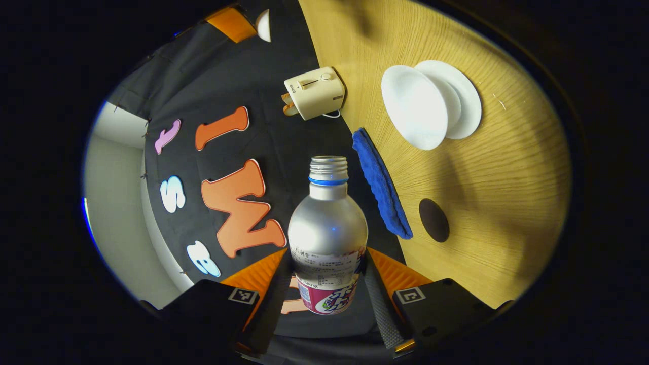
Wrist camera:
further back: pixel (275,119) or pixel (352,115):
Pixel (275,119).
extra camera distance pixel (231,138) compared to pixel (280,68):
11.7 cm.
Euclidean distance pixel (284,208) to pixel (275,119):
40.6 cm.
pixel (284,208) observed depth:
53.7 cm.
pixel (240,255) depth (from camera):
51.3 cm.
